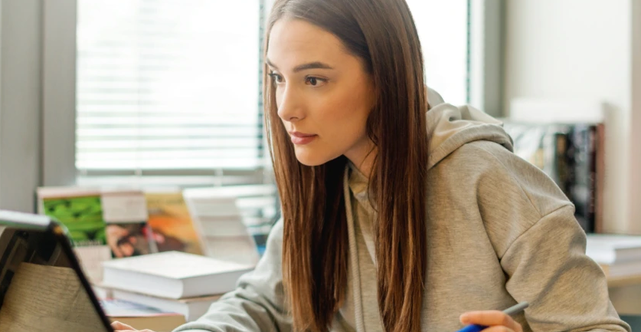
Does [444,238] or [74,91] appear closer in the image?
[444,238]

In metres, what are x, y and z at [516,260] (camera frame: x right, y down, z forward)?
(0.26, 0.13, 1.23)

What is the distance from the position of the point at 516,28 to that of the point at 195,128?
1072 millimetres

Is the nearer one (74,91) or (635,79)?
(74,91)

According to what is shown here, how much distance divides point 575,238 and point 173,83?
1.15m

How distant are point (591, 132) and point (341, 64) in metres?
1.34

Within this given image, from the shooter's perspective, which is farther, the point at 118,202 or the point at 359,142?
the point at 118,202

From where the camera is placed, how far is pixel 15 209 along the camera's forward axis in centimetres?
184

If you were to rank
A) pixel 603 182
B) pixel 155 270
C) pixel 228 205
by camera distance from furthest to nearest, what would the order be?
pixel 603 182 → pixel 228 205 → pixel 155 270

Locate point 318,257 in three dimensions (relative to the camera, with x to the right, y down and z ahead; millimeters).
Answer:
(-4, 140, 1403)

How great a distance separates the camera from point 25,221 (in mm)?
816

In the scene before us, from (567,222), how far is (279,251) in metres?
0.48

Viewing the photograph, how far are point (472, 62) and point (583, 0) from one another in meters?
0.36

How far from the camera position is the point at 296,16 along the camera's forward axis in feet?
4.22

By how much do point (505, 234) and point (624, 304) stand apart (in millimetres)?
1373

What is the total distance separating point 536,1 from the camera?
104 inches

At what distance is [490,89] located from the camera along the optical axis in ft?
8.88

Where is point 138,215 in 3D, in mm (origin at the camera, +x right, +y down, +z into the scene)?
(-385, 103, 1930)

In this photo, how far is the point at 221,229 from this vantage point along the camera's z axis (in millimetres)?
2011

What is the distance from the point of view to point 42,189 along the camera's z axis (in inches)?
72.5

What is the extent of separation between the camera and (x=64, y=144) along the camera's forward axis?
191cm

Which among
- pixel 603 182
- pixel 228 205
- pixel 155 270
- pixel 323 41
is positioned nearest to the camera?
pixel 323 41

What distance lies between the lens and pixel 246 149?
88.5 inches
